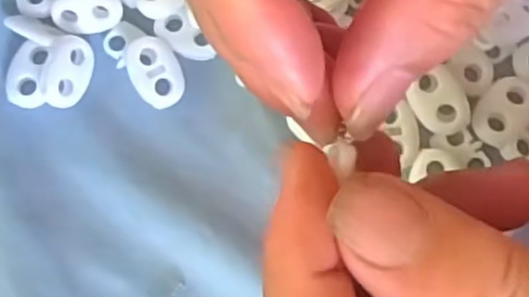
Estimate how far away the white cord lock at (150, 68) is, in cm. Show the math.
Edge pixels: (138, 38), (171, 106)
Physical size ≈ 2.3 cm
Size in pixels = √((171 - 138)² + (106 - 38)²) = 76 px
Focal length ≈ 670 px
Depth = focal length · physical size / size in pixels = 670 · 2.3 / 76 = 20.3 cm
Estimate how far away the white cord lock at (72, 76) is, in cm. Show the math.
Edge pixels: (78, 36), (60, 108)
Physical size ≈ 2.3 cm
Size in pixels = √((78 - 60)² + (108 - 36)²) = 74 px
Depth = focal length · physical size / size in pixels = 670 · 2.3 / 74 = 20.8 cm
